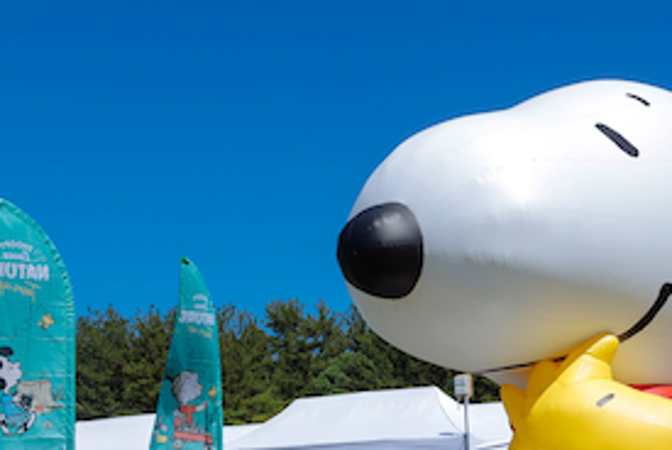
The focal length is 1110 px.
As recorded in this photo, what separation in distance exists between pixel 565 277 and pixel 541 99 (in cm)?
146

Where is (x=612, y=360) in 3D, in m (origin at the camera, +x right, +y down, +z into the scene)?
(1.65, 0.82, 6.61)

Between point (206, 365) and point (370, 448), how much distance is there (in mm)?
9198

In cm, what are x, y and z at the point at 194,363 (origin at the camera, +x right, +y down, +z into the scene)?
(-141, 138, 1094)

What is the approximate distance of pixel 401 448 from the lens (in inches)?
759

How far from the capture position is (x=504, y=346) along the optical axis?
655cm

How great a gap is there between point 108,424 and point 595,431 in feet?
72.5

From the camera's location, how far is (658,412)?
6.02 m

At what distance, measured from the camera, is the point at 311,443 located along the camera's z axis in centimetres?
2057

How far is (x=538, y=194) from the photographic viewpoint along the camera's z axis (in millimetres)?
6257

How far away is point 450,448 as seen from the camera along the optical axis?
18.9 m

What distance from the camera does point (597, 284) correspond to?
6366mm

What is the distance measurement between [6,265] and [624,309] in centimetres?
505

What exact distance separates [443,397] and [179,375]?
11.3 meters

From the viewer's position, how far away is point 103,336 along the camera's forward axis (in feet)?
192

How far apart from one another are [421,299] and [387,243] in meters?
0.42

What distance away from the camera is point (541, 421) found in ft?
20.6

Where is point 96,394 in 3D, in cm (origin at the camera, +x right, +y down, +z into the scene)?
(-1216, 863, 5548)
